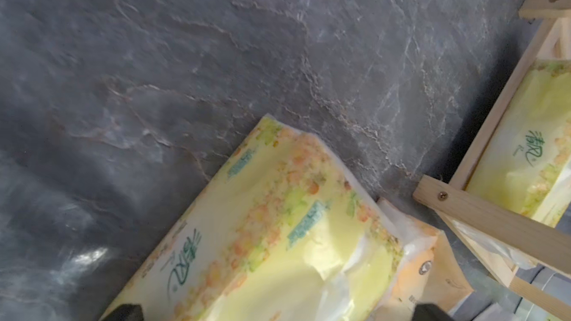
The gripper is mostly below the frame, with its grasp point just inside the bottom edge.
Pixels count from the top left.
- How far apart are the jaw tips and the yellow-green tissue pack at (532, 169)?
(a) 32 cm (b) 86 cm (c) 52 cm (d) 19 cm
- d
